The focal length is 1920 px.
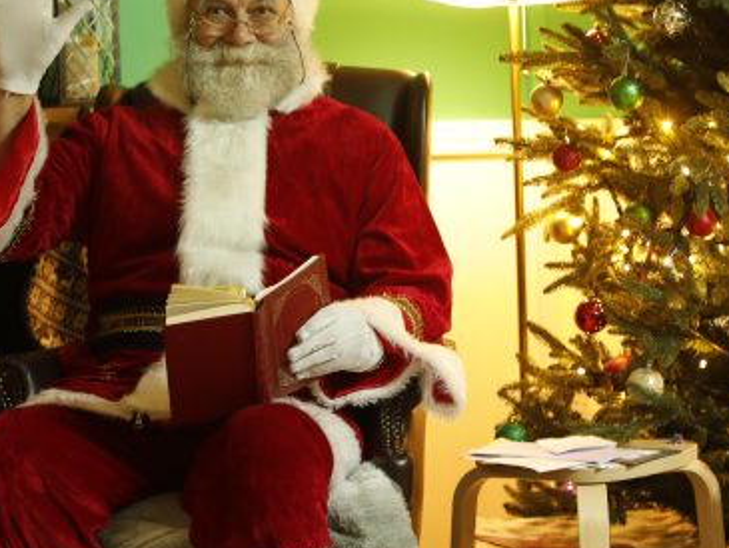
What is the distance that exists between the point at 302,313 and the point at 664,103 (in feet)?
2.94

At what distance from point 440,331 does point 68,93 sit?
0.90m

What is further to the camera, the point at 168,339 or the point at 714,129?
the point at 714,129

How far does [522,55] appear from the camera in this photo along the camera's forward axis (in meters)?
3.30

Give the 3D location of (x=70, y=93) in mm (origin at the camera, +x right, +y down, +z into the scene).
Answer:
(-510, -314, 3352)

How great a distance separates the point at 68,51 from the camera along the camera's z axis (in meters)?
3.34

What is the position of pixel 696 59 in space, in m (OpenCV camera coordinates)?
(0.55, -0.36, 3.18)

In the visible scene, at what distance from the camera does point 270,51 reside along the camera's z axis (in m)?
2.93

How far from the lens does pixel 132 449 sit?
272 centimetres

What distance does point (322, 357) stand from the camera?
259 centimetres

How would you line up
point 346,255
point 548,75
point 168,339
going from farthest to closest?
1. point 548,75
2. point 346,255
3. point 168,339

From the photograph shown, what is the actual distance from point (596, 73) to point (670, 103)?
135 mm

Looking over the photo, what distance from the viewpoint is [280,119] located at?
2976 millimetres

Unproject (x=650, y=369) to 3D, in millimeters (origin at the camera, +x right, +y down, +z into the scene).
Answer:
(457, 152, 3054)

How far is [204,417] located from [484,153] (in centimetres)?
169

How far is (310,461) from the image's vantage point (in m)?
2.52

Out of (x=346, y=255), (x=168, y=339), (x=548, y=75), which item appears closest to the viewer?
(x=168, y=339)

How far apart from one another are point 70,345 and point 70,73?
60 centimetres

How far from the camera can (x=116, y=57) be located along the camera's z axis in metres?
3.43

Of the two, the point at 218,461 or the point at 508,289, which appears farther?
the point at 508,289

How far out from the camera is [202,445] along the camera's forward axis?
2677 millimetres

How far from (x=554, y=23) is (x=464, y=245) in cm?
61
